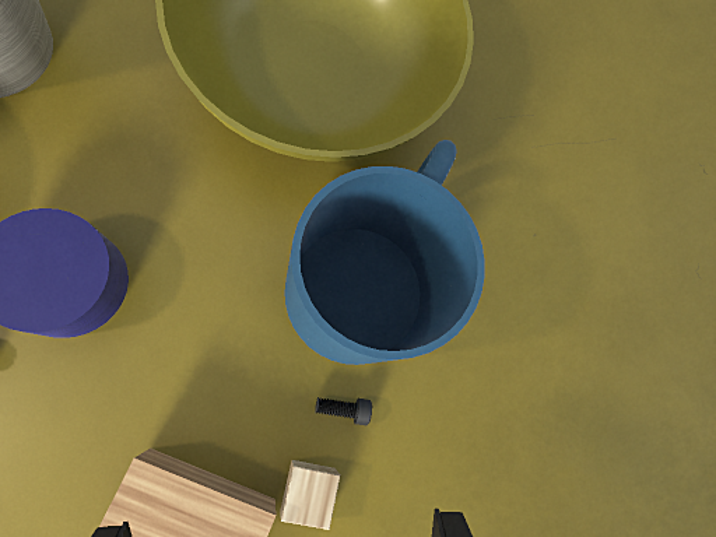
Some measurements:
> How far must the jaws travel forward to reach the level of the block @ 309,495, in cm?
9.0cm
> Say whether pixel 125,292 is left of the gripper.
Yep
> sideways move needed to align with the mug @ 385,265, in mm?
Right 37mm
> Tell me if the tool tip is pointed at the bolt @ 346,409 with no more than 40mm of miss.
Nope
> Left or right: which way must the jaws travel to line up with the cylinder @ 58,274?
Left
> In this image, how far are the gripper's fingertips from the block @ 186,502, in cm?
12.6cm
